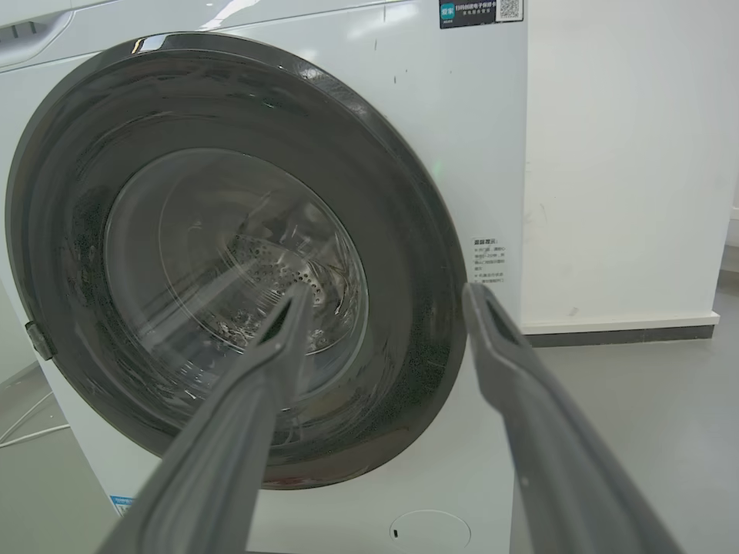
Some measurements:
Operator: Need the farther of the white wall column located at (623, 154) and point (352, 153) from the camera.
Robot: white wall column located at (623, 154)
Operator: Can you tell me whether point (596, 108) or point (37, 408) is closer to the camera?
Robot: point (596, 108)
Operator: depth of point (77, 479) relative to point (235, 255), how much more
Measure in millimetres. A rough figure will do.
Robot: 369
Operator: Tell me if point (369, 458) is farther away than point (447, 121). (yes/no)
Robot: Yes
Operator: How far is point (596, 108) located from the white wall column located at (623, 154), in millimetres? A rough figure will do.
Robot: 120
